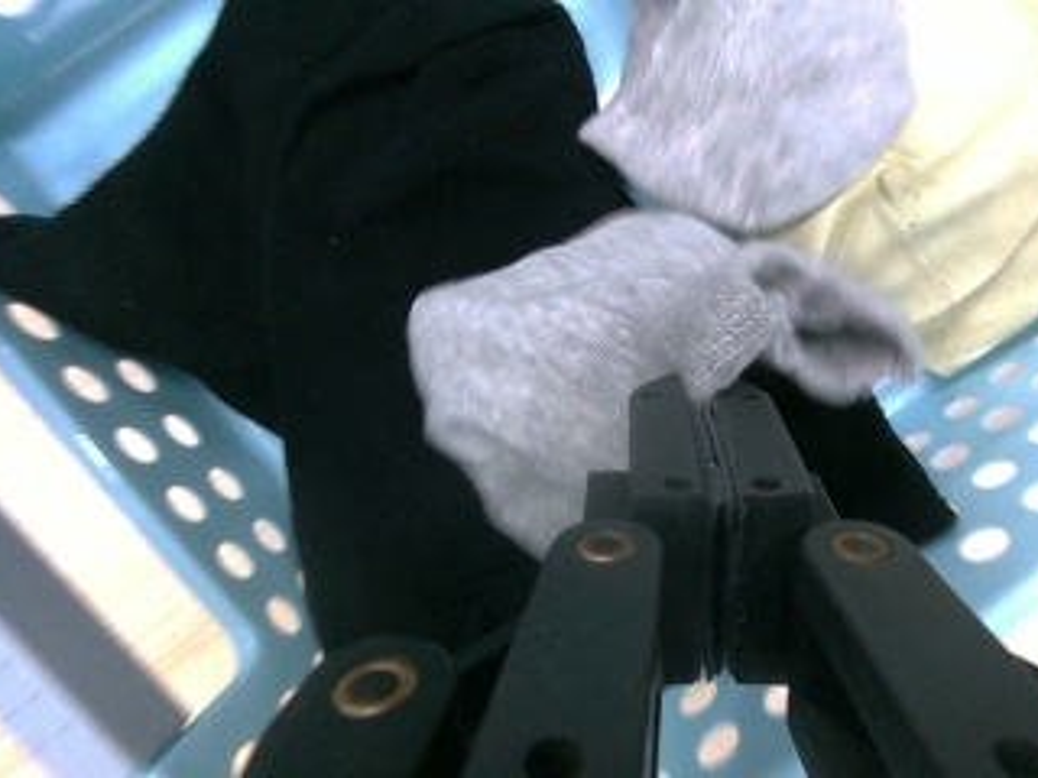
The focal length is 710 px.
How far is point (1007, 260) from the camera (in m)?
0.175
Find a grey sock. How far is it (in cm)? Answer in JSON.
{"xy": [754, 118], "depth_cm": 16.1}
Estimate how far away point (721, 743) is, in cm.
12.6
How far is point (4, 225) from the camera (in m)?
0.136
